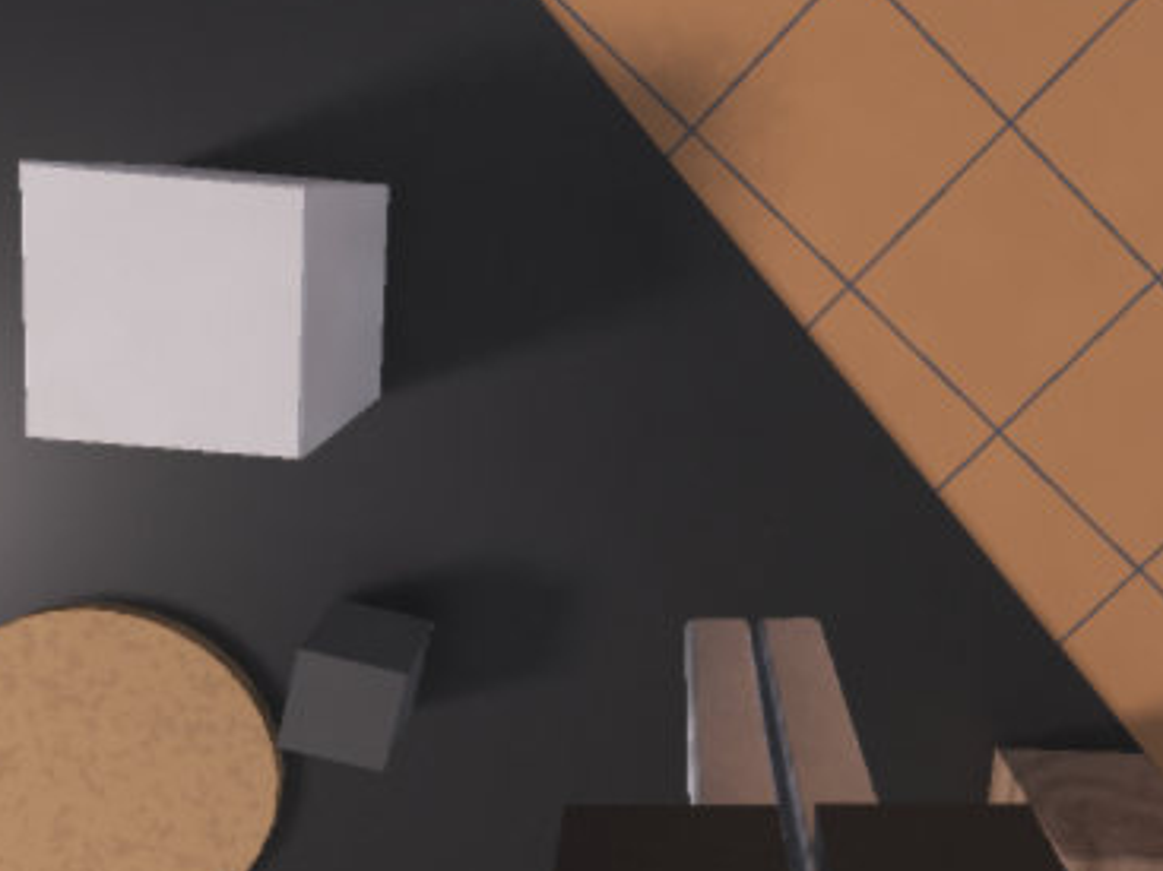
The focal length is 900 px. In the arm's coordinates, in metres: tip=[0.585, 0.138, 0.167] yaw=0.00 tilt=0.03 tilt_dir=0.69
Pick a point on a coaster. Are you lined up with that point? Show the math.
Coaster: at (99, 768)
Spot straight below the gripper: (703, 438)
Offset right in the picture ≈ -0.153 m
Offset up in the picture ≈ -0.083 m
Picture right, in the arm's axes = (cos(yaw), sin(yaw)) = (cos(0.00), sin(0.00)) = (1.000, 0.000)
Picture up, in the arm's axes = (-sin(yaw), cos(yaw)) = (0.000, 1.000)
Move = offset right × picture right + offset up × picture up = -0.153 × (1.000, 0.000) + (-0.083) × (0.000, 1.000) = (-0.153, -0.083) m
Target = tip + move = (0.585, 0.138) + (-0.153, -0.083) = (0.432, 0.055) m
Length of the move = √((-0.153)² + (-0.083)²) = 0.174 m
Lined up (within 0.02 m)? 0.174 ≥ 0.02, so no
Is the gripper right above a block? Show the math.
Block: at (353, 685)
Spot straight below the gripper: (703, 438)
Offset right in the picture ≈ -0.081 m
Offset up in the picture ≈ -0.049 m
Picture right, in the arm's axes = (cos(yaw), sin(yaw)) = (cos(0.00), sin(0.00)) = (1.000, 0.000)
Picture up, in the arm's axes = (-sin(yaw), cos(yaw)) = (0.000, 1.000)
Move = offset right × picture right + offset up × picture up = -0.081 × (1.000, 0.000) + (-0.049) × (0.000, 1.000) = (-0.081, -0.049) m
Target = tip + move = (0.585, 0.138) + (-0.081, -0.049) = (0.504, 0.089) m
Length of the move = √((-0.081)² + (-0.049)²) = 0.095 m
Lined up (within 0.02 m)? 0.095 ≥ 0.02, so no
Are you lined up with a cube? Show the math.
Cube: at (1132, 866)
Spot straight below the gripper: (703, 438)
Offset right in the picture ≈ 0.091 m
Offset up in the picture ≈ -0.087 m
Picture right, in the arm's axes = (cos(yaw), sin(yaw)) = (cos(0.00), sin(0.00)) = (1.000, 0.000)
Picture up, in the arm's axes = (-sin(yaw), cos(yaw)) = (0.000, 1.000)
Move = offset right × picture right + offset up × picture up = 0.091 × (1.000, 0.000) + (-0.087) × (0.000, 1.000) = (0.091, -0.087) m
Target = tip + move = (0.585, 0.138) + (0.091, -0.087) = (0.676, 0.051) m
Length of the move = √(0.091² + (-0.087)²) = 0.126 m
Lined up (within 0.02 m)? 0.126 ≥ 0.02, so no
